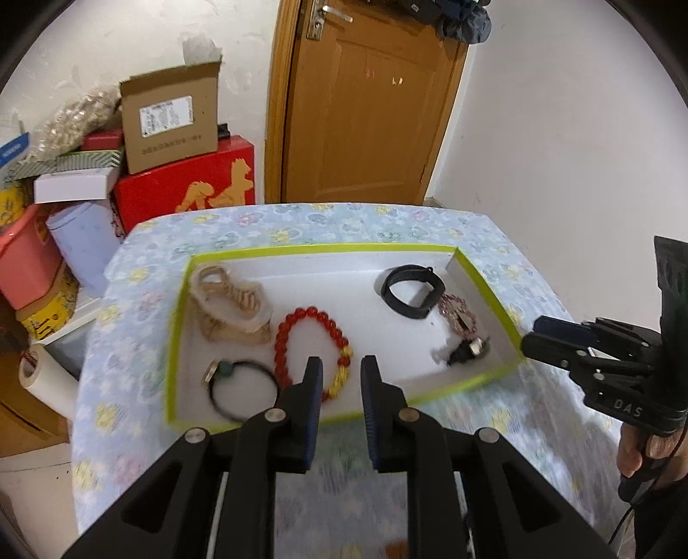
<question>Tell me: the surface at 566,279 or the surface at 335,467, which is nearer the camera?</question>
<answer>the surface at 335,467</answer>
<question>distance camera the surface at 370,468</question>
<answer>roughly 14.5cm</answer>
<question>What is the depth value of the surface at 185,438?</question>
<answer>roughly 6.3cm</answer>
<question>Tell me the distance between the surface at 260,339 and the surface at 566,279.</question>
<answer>roughly 130.6cm</answer>
